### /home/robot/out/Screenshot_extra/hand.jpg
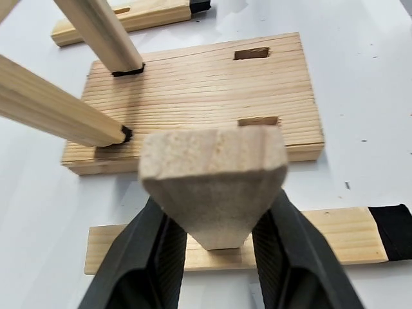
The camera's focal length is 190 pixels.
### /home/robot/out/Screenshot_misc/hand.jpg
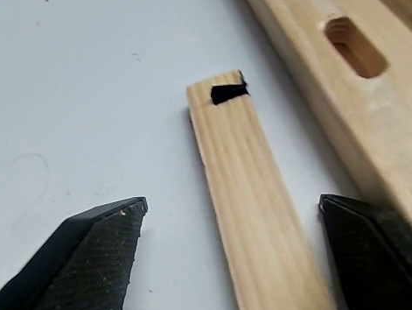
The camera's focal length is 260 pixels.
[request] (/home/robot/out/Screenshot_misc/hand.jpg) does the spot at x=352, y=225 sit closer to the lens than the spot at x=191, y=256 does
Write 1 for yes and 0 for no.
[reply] 1
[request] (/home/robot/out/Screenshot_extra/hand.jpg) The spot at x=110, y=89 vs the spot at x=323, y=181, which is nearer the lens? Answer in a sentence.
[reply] The spot at x=323, y=181 is the nearer one.
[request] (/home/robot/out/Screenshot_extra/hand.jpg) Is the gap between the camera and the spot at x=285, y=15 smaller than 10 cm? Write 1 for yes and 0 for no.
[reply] 0
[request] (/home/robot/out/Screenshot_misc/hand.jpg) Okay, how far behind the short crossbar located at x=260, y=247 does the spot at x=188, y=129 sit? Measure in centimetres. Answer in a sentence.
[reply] Depth difference is 4.3 cm.
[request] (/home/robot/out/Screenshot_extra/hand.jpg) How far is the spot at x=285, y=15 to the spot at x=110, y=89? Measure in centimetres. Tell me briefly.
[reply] About 23.3 cm, straight-line.
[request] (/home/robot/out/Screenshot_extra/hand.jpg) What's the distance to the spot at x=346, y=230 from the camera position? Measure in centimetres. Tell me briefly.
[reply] About 13.0 cm.
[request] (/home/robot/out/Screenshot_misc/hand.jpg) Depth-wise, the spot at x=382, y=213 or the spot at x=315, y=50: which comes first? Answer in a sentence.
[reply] The spot at x=382, y=213 is closer to the camera.
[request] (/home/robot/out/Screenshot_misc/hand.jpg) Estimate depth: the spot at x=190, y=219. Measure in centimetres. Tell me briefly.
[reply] Maybe 10.0 cm.
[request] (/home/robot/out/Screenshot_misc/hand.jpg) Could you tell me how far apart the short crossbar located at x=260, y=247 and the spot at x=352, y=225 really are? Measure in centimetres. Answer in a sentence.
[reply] The distance is about 2.8 cm.
